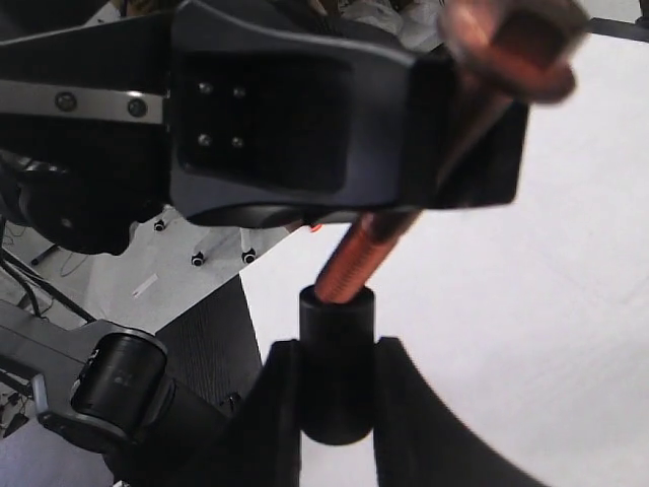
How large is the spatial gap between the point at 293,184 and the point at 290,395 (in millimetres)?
39

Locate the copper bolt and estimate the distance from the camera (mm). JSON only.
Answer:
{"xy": [368, 254], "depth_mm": 97}

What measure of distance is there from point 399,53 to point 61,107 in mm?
80

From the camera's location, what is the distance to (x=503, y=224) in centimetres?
52.9

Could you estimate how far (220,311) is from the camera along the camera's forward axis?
704 mm

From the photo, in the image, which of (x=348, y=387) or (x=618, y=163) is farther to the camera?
(x=618, y=163)

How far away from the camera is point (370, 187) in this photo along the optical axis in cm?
8.4

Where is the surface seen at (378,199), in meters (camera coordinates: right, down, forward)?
(0.008, -0.004, 0.083)

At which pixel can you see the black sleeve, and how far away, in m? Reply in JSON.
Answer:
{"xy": [337, 325], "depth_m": 0.105}

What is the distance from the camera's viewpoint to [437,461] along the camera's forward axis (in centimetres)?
7.2

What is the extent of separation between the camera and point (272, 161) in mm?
101

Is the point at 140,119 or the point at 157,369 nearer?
the point at 140,119

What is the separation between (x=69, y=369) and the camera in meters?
0.416

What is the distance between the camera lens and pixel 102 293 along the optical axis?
2.966 metres

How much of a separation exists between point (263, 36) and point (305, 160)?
0.077 feet

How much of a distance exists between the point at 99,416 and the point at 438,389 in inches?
11.18

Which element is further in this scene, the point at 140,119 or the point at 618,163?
the point at 618,163

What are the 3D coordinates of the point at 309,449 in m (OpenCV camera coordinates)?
(-0.020, 0.210, 0.466)

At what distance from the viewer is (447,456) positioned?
74mm
